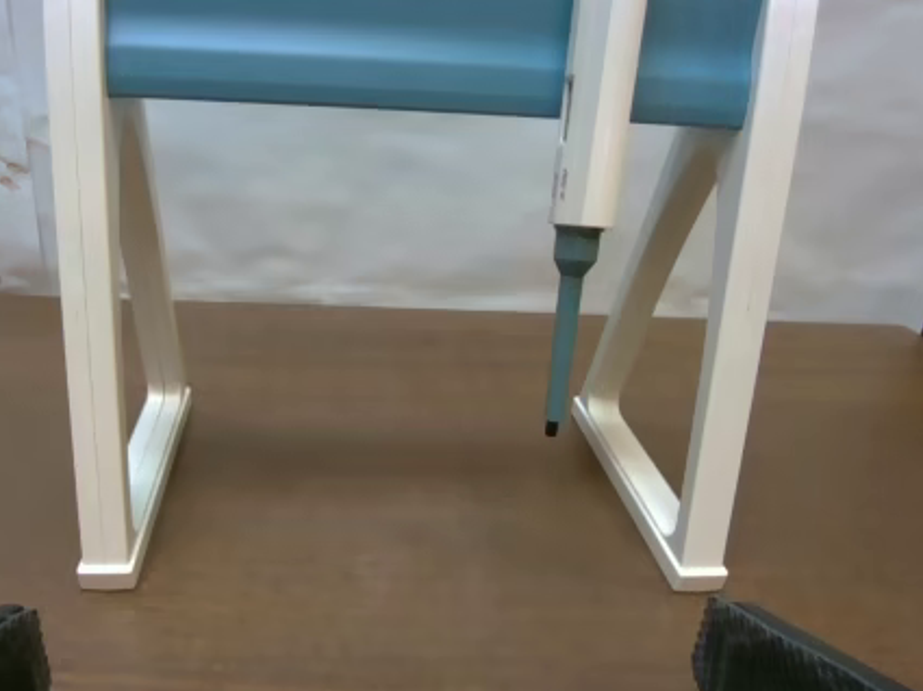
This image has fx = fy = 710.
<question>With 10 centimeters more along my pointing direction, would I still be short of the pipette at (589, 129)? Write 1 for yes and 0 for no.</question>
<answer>1</answer>
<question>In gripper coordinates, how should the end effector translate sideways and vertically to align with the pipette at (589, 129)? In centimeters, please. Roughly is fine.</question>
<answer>8 centimeters to the right / 4 centimeters up</answer>
